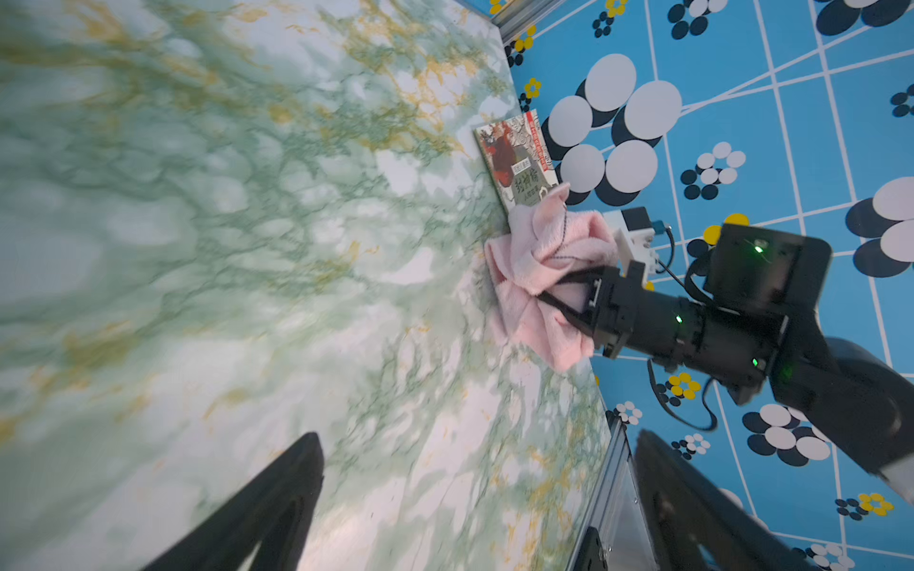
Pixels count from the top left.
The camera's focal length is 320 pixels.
Measured at the fingertips, my distance to the book at <512, 143> is 434 mm.
The gap between the jaw tips and the fluffy pink cloth at <557, 241> is about 250 mm.
